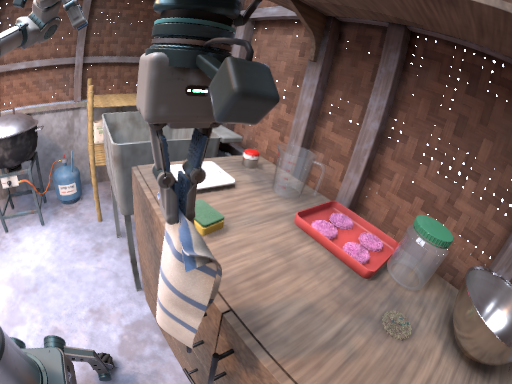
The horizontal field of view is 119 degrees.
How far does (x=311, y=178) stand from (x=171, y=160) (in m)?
0.583

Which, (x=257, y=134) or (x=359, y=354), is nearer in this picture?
(x=359, y=354)

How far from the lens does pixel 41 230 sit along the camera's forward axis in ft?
4.367

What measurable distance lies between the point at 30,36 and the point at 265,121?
1.017 m

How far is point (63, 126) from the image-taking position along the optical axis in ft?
5.288

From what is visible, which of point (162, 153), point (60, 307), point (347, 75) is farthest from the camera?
point (60, 307)

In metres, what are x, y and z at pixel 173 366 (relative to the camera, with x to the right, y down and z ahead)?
(-0.378, 0.799, 0.888)

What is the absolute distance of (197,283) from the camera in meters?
0.235

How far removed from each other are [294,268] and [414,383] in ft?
1.126

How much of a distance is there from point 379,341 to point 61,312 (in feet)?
4.666

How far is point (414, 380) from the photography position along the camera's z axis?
0.900 ft

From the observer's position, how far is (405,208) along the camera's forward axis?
69.5 cm

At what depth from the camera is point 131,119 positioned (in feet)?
4.147

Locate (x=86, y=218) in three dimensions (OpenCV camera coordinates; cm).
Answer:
(-132.1, 20.6, 160.1)

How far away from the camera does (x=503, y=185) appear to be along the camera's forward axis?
0.433 metres

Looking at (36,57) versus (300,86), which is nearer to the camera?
(300,86)

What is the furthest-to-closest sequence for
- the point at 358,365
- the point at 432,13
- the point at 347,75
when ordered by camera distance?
the point at 347,75 > the point at 432,13 > the point at 358,365

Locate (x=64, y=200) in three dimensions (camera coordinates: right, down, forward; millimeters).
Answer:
(-1589, 71, 1616)

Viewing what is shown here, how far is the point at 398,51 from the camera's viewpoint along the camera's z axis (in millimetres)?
559

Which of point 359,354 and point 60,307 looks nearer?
point 359,354

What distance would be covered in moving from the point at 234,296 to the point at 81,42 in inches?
85.03

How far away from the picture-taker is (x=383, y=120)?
2.198 feet

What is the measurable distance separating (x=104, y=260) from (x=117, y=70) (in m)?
1.593
